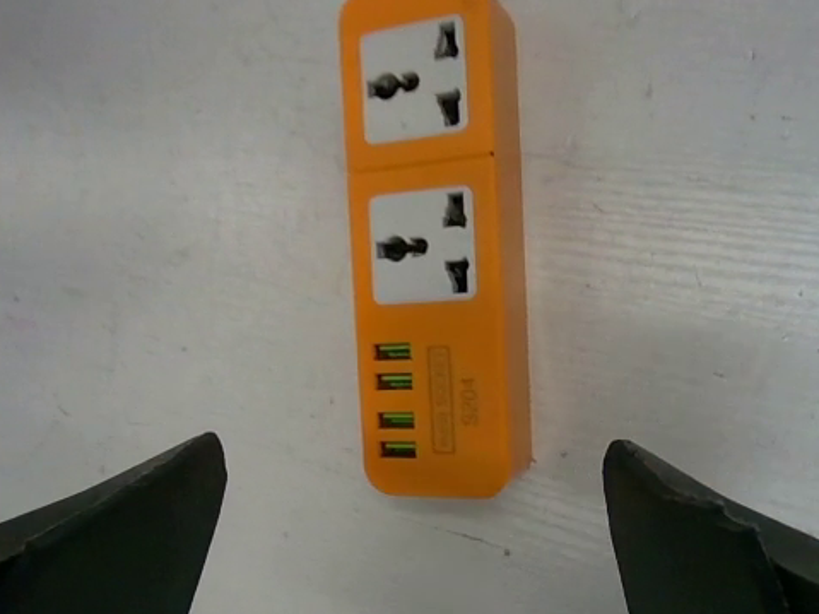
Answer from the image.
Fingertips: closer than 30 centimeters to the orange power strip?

yes

